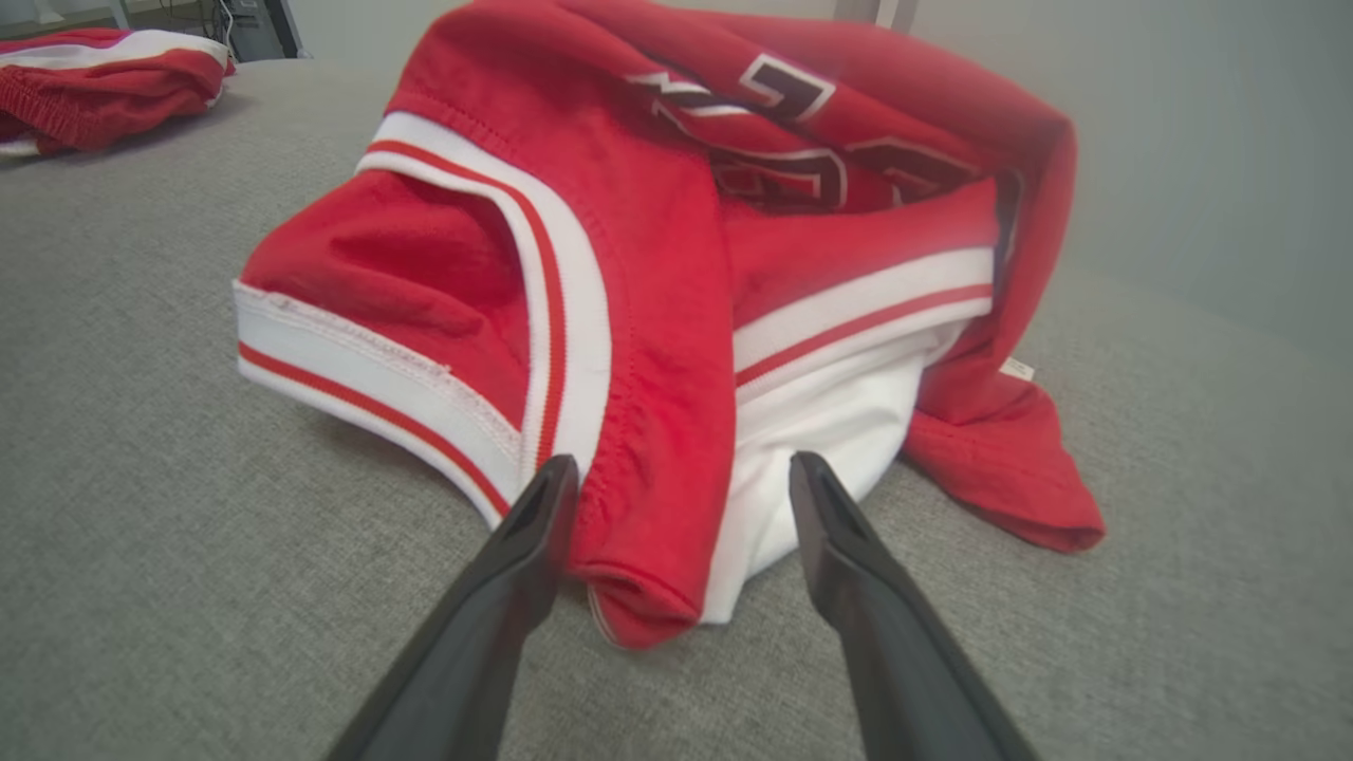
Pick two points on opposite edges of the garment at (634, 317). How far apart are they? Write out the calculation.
Real size ~ 20.1 cm
Edges: (239, 348), (1043, 286)
Apparent size = sqrt((1043 - 239)**2 + (348 - 286)**2) = 806 px
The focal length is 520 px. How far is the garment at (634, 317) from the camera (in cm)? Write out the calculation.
Depth = focal length * real size / apparent size = 520 * 20.1 / 806 = 13.0 cm
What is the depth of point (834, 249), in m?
0.130
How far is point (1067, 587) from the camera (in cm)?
12.6
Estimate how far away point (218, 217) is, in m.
0.224
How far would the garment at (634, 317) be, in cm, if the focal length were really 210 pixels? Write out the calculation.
Depth = focal length * real size / apparent size = 210 * 20.1 / 806 = 5.2 cm
